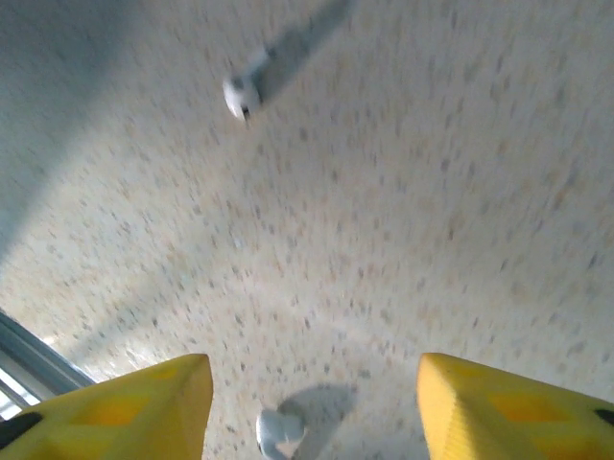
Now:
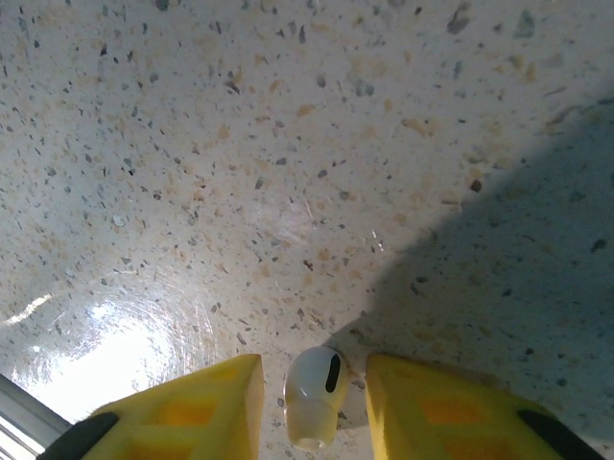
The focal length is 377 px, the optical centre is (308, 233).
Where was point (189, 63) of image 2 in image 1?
[312, 164]
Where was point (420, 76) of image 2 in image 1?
[428, 184]
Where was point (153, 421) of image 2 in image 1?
on the gripper
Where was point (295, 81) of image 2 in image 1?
[368, 179]
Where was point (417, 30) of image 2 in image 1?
[428, 166]
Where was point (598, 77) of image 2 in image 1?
[498, 193]
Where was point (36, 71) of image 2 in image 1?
[211, 155]
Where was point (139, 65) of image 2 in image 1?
[281, 161]
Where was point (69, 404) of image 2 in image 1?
hidden
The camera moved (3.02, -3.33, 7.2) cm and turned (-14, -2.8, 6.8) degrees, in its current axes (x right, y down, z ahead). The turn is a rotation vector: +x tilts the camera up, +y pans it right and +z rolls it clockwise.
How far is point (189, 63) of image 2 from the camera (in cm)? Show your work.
Same point in image 1: (312, 164)
Lens distortion: small
With the camera's turn undone = (312, 164) rotated by (14, 2.8, -6.8) degrees = (317, 61)
Shift in x = 317 - 189 = 128 px
Pixels from centre = 317 - 308 = 9 px
Depth = (focal length * move right - pixels from centre * move ahead) / shift = (377 * 3.02 - 9 * 7.2) / 128 = (1138.54 - 64.8) / 128 = 1073.74 / 128 = 8.4 cm
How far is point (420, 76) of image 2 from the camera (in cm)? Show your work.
Same point in image 1: (428, 184)
Lens distortion: small
With the camera's turn undone = (428, 184) rotated by (14, 2.8, -6.8) degrees = (445, 67)
Shift in x = 445 - 420 = 25 px
Pixels from centre = 445 - 308 = 137 px
Depth = (focal length * move right - pixels from centre * move ahead) / shift = (377 * 3.02 - 137 * 7.2) / 25 = (1138.54 - 986.4) / 25 = 152.14 / 25 = 6.1 cm
